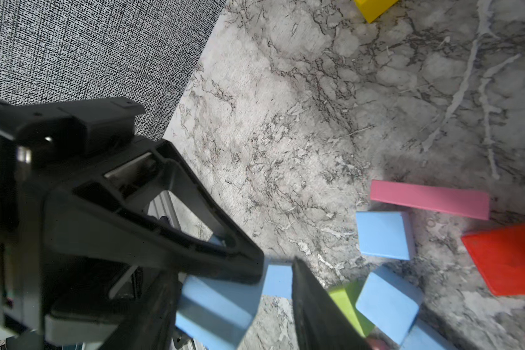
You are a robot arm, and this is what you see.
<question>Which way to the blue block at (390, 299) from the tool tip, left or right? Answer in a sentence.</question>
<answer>To center on the blue block at (390, 299), the arm must translate right.</answer>
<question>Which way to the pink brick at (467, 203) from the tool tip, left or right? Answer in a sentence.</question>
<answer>To center on the pink brick at (467, 203), the arm must translate right.</answer>
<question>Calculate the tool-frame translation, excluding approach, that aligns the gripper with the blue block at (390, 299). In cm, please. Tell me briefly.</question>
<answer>Go 10.6 cm right and 6.4 cm down.</answer>
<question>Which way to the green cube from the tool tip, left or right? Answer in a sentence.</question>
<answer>To center on the green cube, the arm must translate right.</answer>
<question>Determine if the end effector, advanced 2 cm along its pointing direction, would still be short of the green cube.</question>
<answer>Yes</answer>
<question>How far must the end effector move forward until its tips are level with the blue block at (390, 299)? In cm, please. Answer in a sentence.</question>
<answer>Measured along the approach axis, the fingertips are short of the blue block at (390, 299) by 2.9 cm.</answer>
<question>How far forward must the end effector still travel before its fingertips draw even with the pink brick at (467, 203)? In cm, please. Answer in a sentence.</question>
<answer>Measured along the approach axis, the fingertips are short of the pink brick at (467, 203) by 4.3 cm.</answer>
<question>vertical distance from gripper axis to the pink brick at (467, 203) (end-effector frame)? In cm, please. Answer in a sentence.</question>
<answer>The vertical component of the pink brick at (467, 203)'s offset from the gripper axis, in the wrist image, is 0.3 cm up.</answer>
